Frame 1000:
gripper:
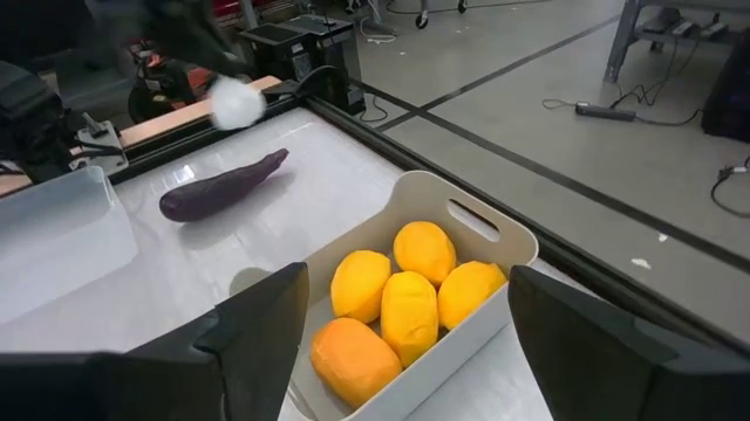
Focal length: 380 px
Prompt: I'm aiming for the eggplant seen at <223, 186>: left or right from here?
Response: Left.

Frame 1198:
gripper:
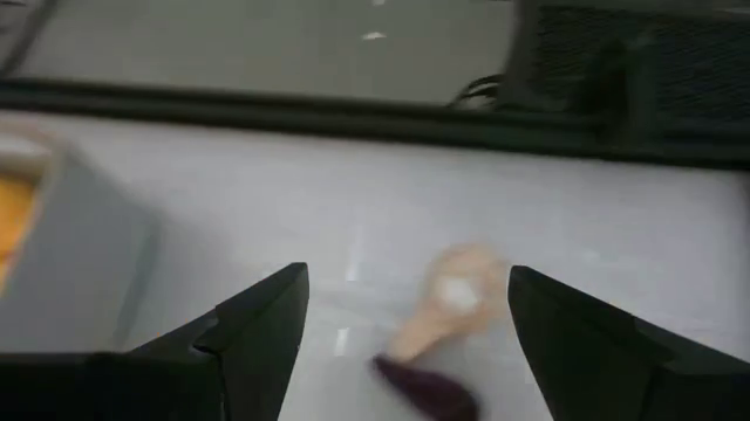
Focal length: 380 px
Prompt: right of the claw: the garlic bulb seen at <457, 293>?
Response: Yes.

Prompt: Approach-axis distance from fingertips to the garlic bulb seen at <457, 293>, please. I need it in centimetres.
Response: 5.4 centimetres.

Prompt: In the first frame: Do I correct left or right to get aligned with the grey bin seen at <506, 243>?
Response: Right.

